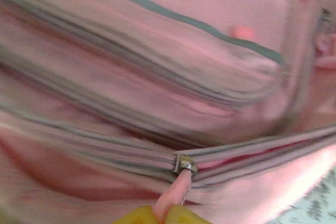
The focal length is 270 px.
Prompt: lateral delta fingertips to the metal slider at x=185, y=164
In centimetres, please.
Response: Right by 1.3 centimetres.

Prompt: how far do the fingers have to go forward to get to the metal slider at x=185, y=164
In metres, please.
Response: 0.046 metres.

